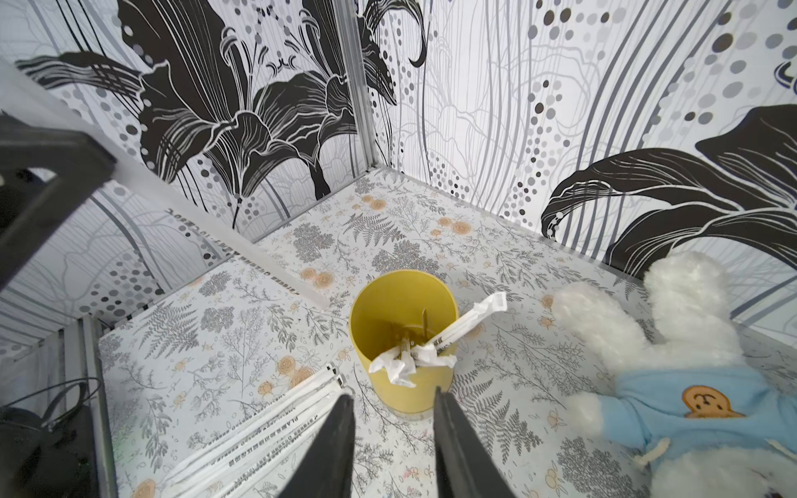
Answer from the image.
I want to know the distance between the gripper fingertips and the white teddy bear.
0.341 meters

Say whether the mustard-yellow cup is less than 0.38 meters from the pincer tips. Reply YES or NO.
YES

